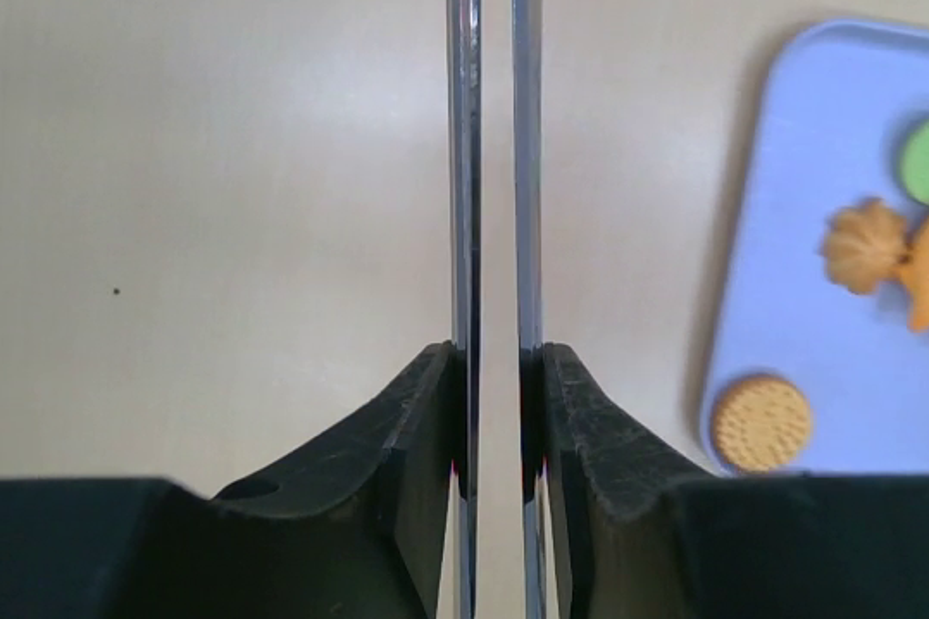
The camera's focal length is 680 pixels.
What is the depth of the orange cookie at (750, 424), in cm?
34.0
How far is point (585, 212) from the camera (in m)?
0.312
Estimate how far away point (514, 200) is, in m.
0.307
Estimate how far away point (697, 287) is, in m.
0.322
